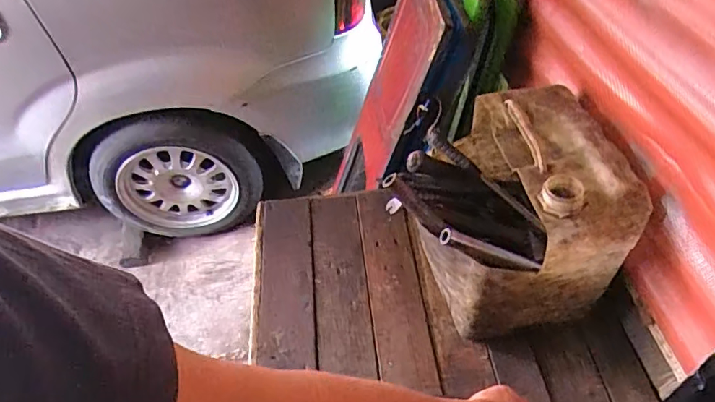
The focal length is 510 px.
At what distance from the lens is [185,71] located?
1.286m

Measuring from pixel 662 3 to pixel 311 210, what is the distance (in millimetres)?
674

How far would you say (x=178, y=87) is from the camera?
132.4 cm

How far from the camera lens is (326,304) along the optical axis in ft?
2.946

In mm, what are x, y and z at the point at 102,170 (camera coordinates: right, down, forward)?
(-819, -99, 1641)

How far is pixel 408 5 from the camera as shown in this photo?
1.210m

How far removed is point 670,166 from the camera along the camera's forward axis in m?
0.686

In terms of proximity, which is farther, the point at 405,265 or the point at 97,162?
the point at 97,162

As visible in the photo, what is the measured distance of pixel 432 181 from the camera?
841 millimetres

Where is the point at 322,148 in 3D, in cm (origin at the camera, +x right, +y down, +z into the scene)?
(-12.5, -18.7, 183.1)

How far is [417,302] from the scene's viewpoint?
35.98 inches

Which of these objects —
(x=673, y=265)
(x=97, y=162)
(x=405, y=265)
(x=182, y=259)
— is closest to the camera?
(x=673, y=265)

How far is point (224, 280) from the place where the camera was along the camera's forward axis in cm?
180.1

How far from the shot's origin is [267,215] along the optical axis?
41.47 inches

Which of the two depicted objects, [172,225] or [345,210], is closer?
[345,210]

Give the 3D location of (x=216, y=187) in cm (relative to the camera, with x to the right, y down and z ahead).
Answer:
(-48.8, -4.6, 176.8)

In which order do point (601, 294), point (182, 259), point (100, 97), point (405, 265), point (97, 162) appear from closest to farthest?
point (601, 294) → point (405, 265) → point (100, 97) → point (97, 162) → point (182, 259)

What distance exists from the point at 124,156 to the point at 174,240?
1.354 feet

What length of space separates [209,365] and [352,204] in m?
0.742

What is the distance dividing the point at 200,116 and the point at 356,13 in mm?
627

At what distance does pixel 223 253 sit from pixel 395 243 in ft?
3.445

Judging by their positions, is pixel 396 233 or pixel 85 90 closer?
pixel 396 233

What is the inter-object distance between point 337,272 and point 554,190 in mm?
431
